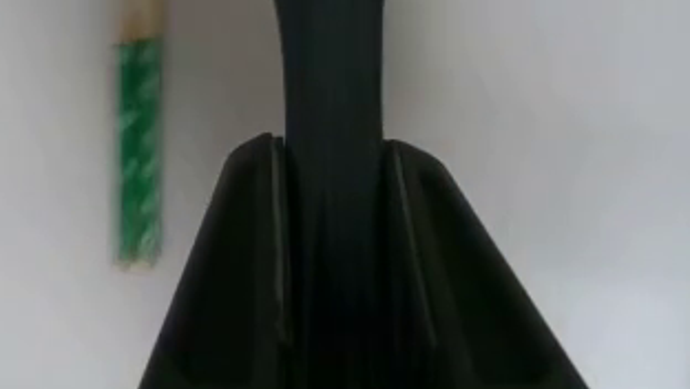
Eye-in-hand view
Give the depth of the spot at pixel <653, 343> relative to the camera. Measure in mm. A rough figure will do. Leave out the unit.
269
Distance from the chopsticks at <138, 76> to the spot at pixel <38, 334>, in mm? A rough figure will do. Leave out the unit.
105
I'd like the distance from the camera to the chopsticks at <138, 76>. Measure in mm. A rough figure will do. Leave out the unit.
255
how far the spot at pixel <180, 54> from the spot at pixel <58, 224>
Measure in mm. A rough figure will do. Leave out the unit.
79
